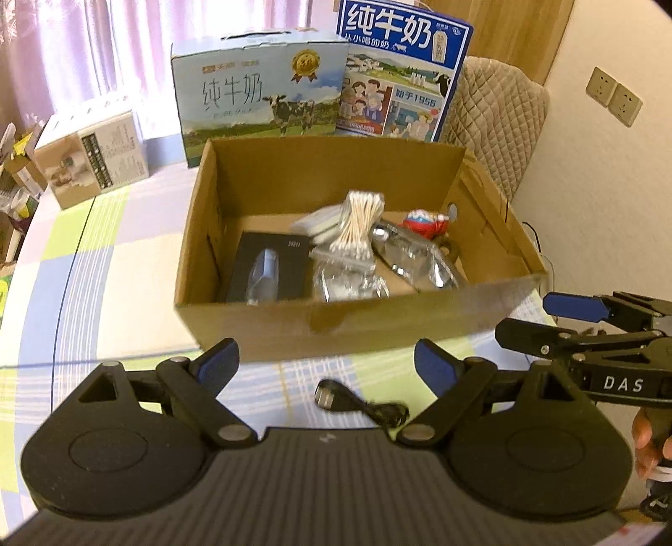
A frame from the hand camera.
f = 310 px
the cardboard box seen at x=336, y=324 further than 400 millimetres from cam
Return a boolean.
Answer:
False
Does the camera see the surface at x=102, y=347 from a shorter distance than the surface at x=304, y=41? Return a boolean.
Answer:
True
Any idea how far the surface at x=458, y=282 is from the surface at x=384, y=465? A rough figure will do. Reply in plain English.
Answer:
The distance is about 300 millimetres.
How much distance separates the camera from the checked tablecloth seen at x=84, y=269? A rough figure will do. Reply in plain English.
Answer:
That's 339 millimetres.
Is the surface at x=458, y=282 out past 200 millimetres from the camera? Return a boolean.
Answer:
True
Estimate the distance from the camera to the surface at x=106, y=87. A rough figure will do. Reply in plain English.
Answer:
The depth is 939 millimetres.
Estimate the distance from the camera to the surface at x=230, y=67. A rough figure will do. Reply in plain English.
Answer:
365 millimetres from the camera.
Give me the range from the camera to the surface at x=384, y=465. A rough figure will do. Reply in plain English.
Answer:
Maybe 51 millimetres.
